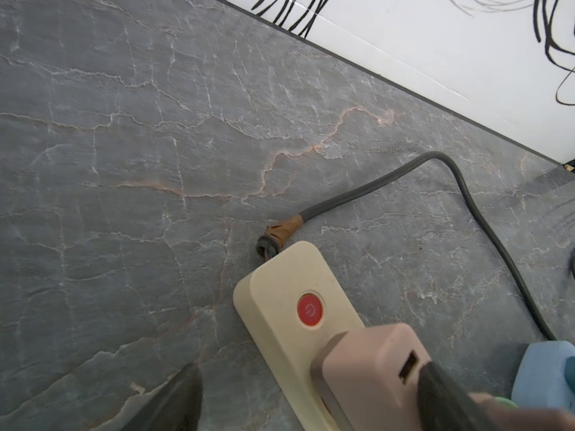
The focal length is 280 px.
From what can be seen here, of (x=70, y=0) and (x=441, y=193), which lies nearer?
(x=70, y=0)

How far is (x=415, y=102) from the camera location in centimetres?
32.5

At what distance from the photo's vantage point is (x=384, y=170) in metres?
0.253

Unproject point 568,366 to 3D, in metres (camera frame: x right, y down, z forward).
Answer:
(0.226, 0.113, 0.207)

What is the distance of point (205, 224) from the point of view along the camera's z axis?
166 mm

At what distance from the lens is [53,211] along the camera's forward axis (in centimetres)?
13.9

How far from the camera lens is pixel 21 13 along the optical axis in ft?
0.549

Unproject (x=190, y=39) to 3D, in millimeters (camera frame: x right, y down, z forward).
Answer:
(-70, -122, 213)

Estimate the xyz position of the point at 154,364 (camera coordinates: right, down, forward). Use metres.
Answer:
(-0.059, 0.063, 0.132)

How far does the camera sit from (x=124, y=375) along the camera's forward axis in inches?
4.99

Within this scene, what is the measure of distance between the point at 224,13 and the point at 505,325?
1.178 ft

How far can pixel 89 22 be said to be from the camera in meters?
0.183

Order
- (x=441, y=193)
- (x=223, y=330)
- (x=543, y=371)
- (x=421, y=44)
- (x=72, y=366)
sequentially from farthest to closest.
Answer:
(x=421, y=44), (x=441, y=193), (x=543, y=371), (x=223, y=330), (x=72, y=366)

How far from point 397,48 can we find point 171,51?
0.854 feet

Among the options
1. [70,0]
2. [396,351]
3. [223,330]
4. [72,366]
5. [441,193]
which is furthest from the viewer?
[441,193]

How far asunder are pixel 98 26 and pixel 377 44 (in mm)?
274

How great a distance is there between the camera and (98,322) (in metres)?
0.130

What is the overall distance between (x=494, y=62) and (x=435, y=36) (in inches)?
3.94

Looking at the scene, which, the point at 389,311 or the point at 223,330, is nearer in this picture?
the point at 223,330

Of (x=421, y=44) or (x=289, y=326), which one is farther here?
(x=421, y=44)

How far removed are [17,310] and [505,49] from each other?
0.490 meters

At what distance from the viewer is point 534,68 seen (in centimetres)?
35.0

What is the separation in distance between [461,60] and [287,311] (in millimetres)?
379
